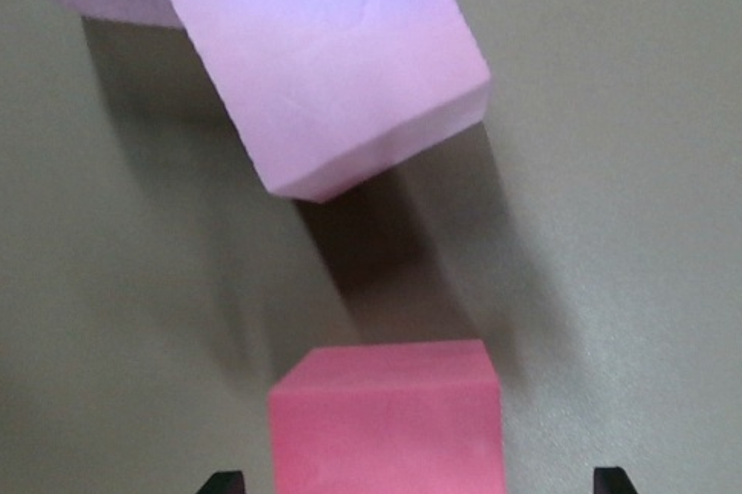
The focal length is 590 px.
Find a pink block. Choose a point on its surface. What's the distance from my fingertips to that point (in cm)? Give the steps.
Where the fingertips would meet: pixel (421, 476), depth ~ 16.4 cm
Pink block: pixel (387, 430), depth ~ 14.7 cm
Ahead = object depth - fingertip depth = 14.7 - 16.4 = -1.7 cm
Right of the fingertips ~ -0.7 cm
Down from the fingertips ~ -1.8 cm
Distance = sqrt(ahead**2 + right**2 + down**2) = sqrt((-1.7)**2 + (-0.7)**2 + (-1.8)**2) = 2.6 cm
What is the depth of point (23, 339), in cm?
20.3
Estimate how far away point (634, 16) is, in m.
0.204
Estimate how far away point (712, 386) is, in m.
0.212
